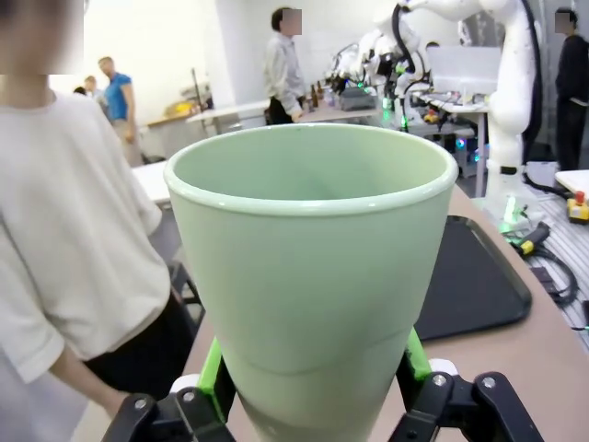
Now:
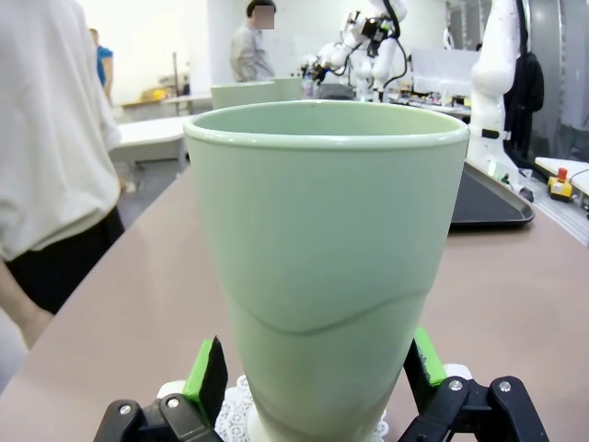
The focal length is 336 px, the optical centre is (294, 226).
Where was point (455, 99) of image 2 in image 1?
[475, 96]
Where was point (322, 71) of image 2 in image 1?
[342, 81]
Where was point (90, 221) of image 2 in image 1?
[151, 318]
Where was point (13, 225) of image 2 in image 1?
[87, 335]
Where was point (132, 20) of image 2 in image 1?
[145, 38]
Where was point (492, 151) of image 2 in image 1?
[511, 186]
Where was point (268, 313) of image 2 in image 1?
on the gripper
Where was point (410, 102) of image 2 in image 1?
[432, 101]
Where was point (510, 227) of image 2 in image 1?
[507, 324]
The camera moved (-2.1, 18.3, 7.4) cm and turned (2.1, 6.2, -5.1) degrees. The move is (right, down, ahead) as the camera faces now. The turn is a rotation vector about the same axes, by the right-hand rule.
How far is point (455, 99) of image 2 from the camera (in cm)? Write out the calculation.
Match in image 1: (475, 96)
Lens distortion: too large to triangulate
Depth: about 220.6 cm
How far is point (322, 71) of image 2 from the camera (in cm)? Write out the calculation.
Match in image 1: (342, 81)
Lens distortion: too large to triangulate
Depth: about 222.1 cm
